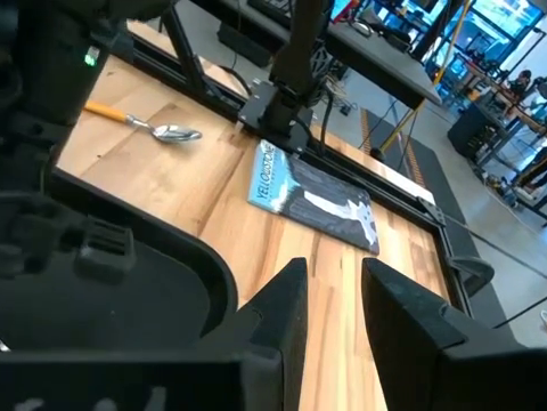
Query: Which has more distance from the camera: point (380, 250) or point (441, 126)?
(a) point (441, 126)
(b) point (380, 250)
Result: a
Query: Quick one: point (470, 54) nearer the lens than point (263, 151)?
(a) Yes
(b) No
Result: b
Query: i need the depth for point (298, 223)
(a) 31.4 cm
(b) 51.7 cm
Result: b
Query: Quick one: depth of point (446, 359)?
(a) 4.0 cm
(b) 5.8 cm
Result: b
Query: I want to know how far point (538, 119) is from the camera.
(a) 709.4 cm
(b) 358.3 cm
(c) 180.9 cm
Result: b
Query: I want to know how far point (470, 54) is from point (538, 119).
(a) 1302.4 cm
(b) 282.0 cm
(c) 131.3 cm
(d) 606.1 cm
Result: c
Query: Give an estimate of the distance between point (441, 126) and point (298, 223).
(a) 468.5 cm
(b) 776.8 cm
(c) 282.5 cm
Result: a
